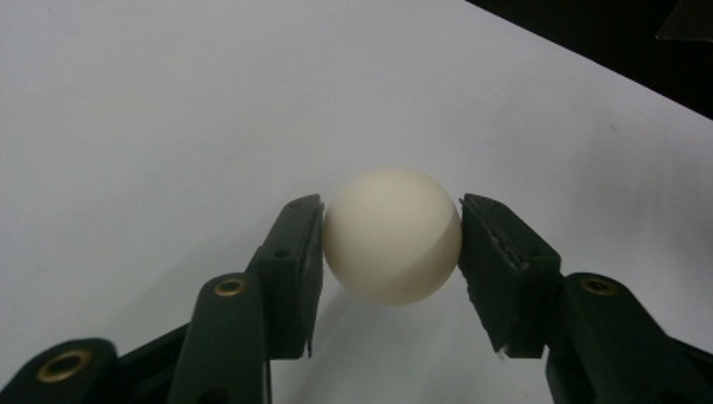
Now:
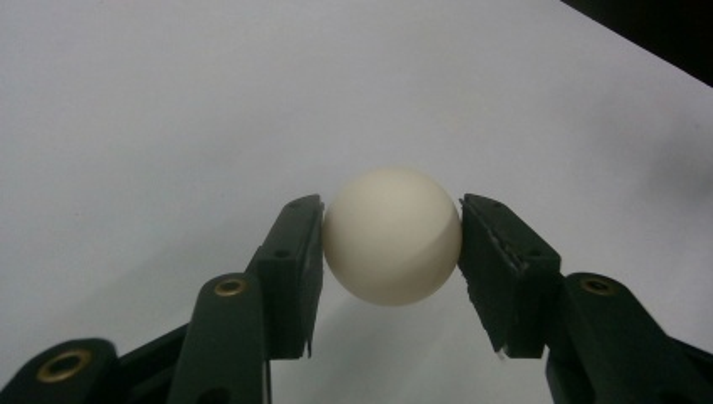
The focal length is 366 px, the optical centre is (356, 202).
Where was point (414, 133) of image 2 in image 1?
[215, 211]
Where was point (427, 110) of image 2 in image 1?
[244, 168]
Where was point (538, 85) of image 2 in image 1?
[415, 102]
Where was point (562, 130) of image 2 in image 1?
[446, 163]
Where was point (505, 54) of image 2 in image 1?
[371, 67]
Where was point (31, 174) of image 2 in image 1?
out of view
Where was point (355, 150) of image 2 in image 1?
[102, 262]
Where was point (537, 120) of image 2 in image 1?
[410, 154]
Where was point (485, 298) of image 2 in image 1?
on the gripper
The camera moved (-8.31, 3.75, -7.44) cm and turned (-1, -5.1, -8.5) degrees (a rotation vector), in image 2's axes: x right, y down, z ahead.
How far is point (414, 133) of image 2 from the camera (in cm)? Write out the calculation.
In image 1: (215, 211)
Lens distortion: small
Corrected for the turn = (215, 211) rotated by (1, 5.1, 8.5) degrees = (252, 186)
Parallax in x = 252 − 414 = -162 px
Pixels from centre = 252 − 356 = -104 px
Depth = (focal length × move right − pixels from centre × move ahead) ÷ parallax = (366 × (-8.31) − (-104) × (-7.44)) ÷ (-162) = (-3041.46 − 773.76) ÷ (-162) = -3815.22 ÷ (-162) = 23.6 cm
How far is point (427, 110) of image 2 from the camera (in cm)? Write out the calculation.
In image 1: (244, 168)
Lens distortion: small
Corrected for the turn = (244, 168) rotated by (1, 5.1, 8.5) degrees = (285, 149)
Parallax in x = 285 − 427 = -142 px
Pixels from centre = 285 − 356 = -71 px
Depth = (focal length × move right − pixels from centre × move ahead) ÷ parallax = (366 × (-8.31) − (-71) × (-7.44)) ÷ (-142) = (-3041.46 − 528.24) ÷ (-142) = -3569.7 ÷ (-142) = 25.1 cm
